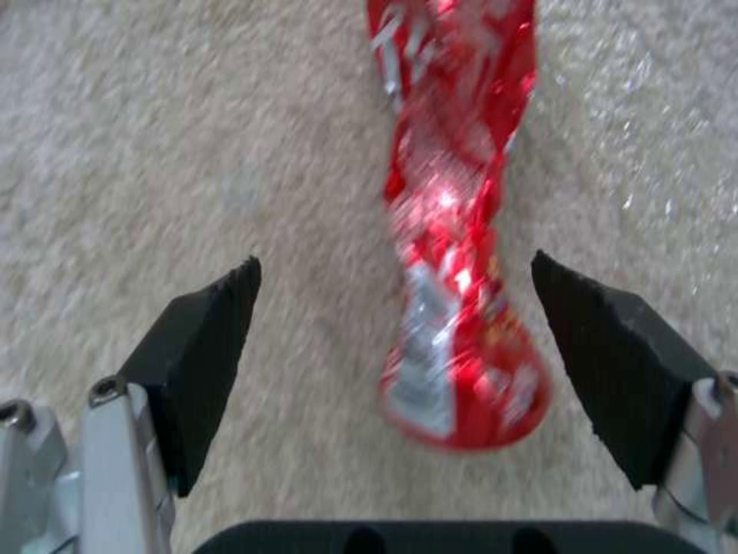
**Question:** Tell me the distance from the camera to pixel (290, 38). In m, please. Roughly is fine.
**Answer:** About 0.13 meters from the camera.

**Question:** Can you tell how far pixel (92, 96) is from the camera (m)? Roughly is fine.
**Answer:** I'd estimate 0.13 meters.

**Question:** Please verify whether the lens is less than 0.07 meters from pixel (120, 113). (Y/N)
**Answer:** N

**Question:** Distance from pixel (290, 38) to pixel (92, 96) (m)? Roughly is fine.
**Answer:** About 0.07 meters apart.

**Question:** Is pixel (684, 213) more than 0.27 meters from where the picture was taken? (Y/N)
**Answer:** N

**Question:** Estimate, in the real 3D scene, the distance from pixel (120, 113) to pixel (701, 115). In m, please. Roughly is fine.
**Answer:** It comes to 0.20 meters.

**Question:** In this picture, how far from the camera is pixel (272, 164) (m)? Roughly is fine.
**Answer:** It's about 0.13 meters away.

**Question:** Work out how far pixel (684, 213) is from pixel (272, 164). In m, please. Roughly is fine.
**Answer:** I'd say 0.15 meters.

